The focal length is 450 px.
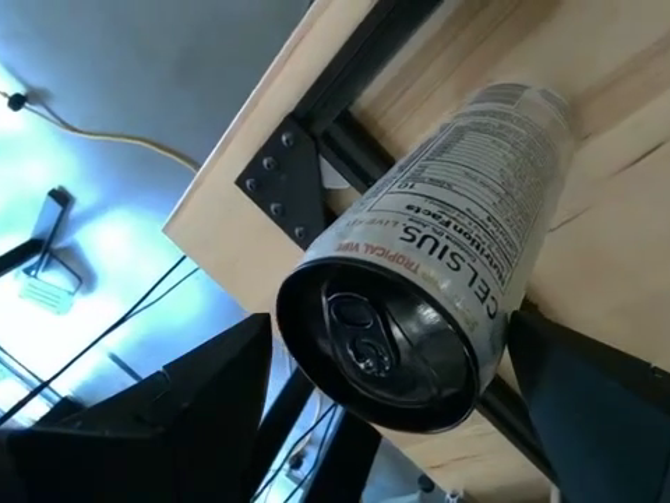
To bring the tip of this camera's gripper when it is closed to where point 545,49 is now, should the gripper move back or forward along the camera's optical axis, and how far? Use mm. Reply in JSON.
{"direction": "forward", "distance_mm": 85}

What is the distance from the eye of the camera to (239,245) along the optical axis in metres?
0.33

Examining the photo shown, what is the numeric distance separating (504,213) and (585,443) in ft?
0.20

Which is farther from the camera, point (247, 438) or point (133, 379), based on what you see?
point (133, 379)

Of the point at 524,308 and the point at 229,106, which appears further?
the point at 229,106

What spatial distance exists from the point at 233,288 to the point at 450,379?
0.907 ft

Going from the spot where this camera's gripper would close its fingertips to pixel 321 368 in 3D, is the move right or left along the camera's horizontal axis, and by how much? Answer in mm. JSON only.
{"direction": "left", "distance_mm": 18}

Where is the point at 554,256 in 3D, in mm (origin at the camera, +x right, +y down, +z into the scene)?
(120, 3, 242)

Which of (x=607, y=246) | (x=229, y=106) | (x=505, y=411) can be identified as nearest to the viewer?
(x=607, y=246)

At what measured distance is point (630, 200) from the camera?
21.2 centimetres

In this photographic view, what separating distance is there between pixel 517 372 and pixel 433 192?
47 mm

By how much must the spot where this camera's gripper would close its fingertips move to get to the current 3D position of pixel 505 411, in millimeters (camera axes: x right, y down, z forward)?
(97, 84, 179)

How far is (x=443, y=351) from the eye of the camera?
0.10m

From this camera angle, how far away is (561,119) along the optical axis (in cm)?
18.6

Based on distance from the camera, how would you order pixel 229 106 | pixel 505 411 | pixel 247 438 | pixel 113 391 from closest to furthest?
1. pixel 247 438
2. pixel 505 411
3. pixel 229 106
4. pixel 113 391

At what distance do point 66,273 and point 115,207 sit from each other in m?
0.57

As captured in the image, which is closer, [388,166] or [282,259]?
[388,166]

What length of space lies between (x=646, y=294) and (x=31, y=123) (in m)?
1.85

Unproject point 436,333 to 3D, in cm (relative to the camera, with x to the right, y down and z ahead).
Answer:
(2.1, 1.7, 9.4)

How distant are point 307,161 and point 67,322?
94.14 inches

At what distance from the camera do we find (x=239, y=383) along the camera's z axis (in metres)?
0.08

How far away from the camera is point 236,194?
0.30 meters

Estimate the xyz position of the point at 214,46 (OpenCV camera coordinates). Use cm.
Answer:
(-30.2, -51.3, 114.6)

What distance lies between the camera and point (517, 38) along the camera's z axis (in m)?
0.20

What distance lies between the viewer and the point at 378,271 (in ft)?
0.30

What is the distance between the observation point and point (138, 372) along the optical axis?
2236mm

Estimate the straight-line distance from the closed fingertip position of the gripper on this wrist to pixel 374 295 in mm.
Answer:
17
